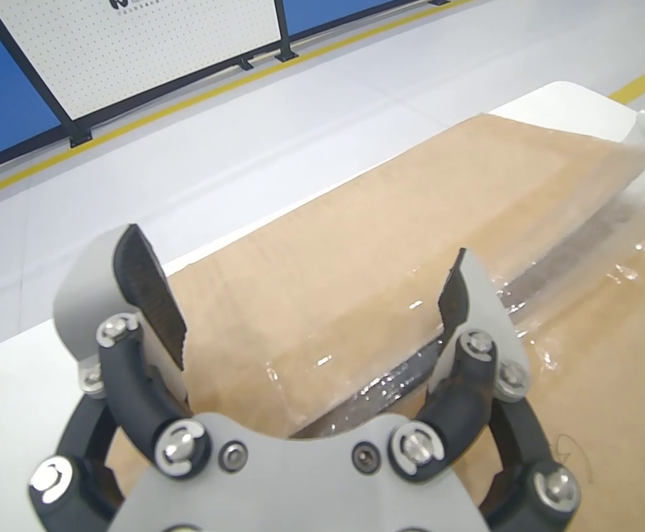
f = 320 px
How much farther away does the point at (250, 93) sit than the point at (86, 284)? Answer: about 1.77 meters
Find the distance between the point at (181, 218) and the point at (168, 68). Answer: about 1.14 meters
depth of the point at (43, 276) Answer: about 1.22 meters
Work out how far the point at (168, 68) is from the camera's viewpoint. Answer: about 1.74 meters
distance from camera to the point at (572, 357)? Answer: about 0.13 meters
I'd like the distance from the camera to the point at (181, 218). Answer: about 1.33 meters
Between the point at (241, 28) and the point at (572, 357), how far is it? Answer: about 2.36 meters
Along the viewing direction, how far away is the point at (241, 28)? Answer: about 1.81 meters
